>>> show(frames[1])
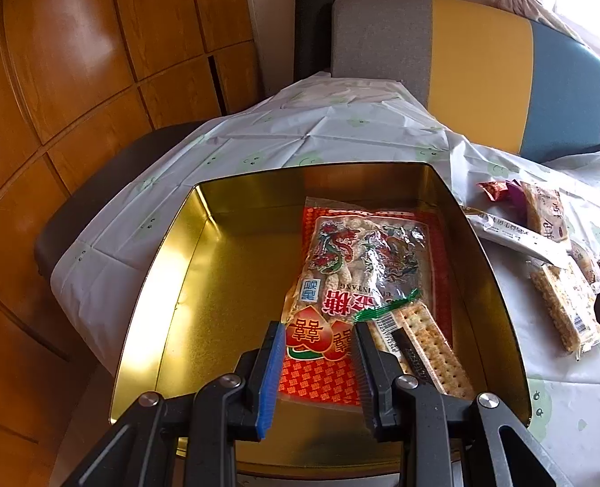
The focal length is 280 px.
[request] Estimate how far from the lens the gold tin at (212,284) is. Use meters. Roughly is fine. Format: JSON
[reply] {"result_m": 0.26}
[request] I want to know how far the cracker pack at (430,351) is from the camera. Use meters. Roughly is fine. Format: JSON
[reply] {"result_m": 0.16}
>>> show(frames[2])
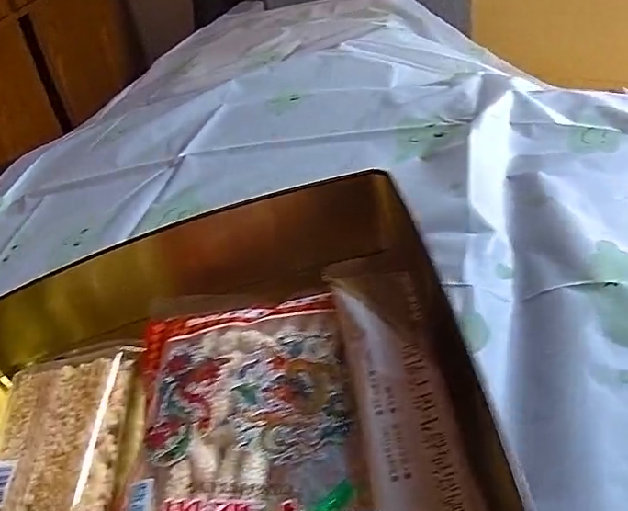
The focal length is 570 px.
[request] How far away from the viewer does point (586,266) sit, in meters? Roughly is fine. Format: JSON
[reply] {"result_m": 0.26}
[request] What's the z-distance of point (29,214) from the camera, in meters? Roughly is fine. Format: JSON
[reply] {"result_m": 0.50}
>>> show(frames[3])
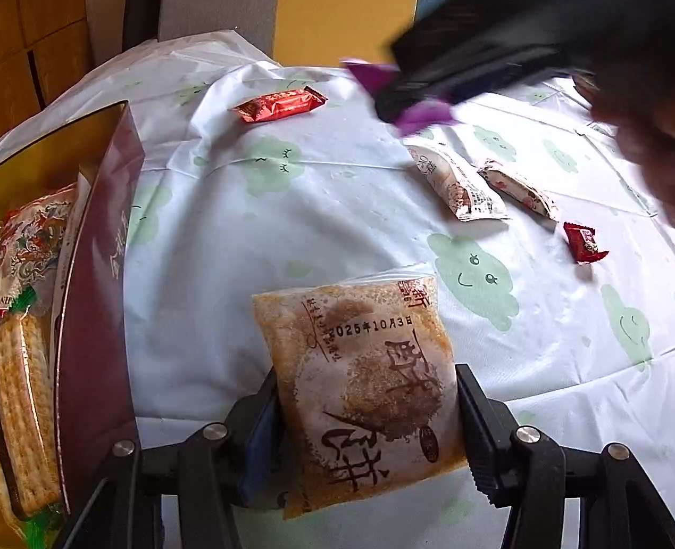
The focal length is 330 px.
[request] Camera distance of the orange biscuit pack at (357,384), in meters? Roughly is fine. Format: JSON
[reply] {"result_m": 0.09}
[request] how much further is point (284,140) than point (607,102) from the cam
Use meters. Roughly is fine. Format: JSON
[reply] {"result_m": 0.16}
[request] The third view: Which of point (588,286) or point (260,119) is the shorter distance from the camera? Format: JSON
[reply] {"result": "point (588,286)"}
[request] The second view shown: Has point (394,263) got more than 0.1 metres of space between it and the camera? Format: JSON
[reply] {"result": true}
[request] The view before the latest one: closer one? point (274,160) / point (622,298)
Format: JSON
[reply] {"result": "point (622,298)"}
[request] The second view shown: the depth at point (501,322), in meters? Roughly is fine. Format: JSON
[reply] {"result_m": 0.25}
